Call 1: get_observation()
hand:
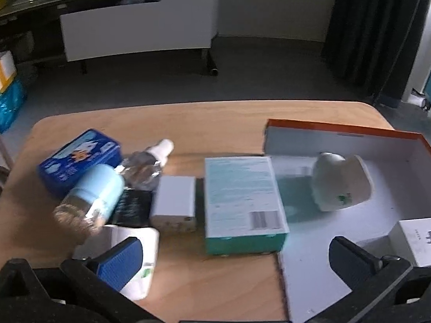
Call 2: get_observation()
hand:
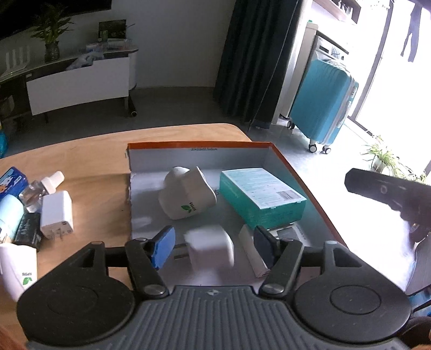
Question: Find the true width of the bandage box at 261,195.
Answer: 10.5 cm

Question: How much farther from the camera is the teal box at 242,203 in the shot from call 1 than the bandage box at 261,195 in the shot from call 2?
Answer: 4.6 cm

